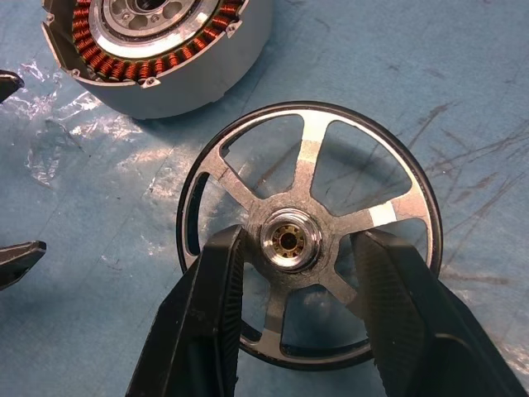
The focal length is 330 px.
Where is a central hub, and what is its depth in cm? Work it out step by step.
Location: (291, 236)
Opposite edges: (290, 208), (290, 271)
Span in pixels = 271 - 208 = 63 px
Actual span ~ 1.8 cm
Depth = focal length * actual span / span in pixels = 330 * 1.8 / 63 = 9.4 cm
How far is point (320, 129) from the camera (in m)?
0.097
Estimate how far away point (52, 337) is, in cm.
14.5
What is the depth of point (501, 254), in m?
0.114
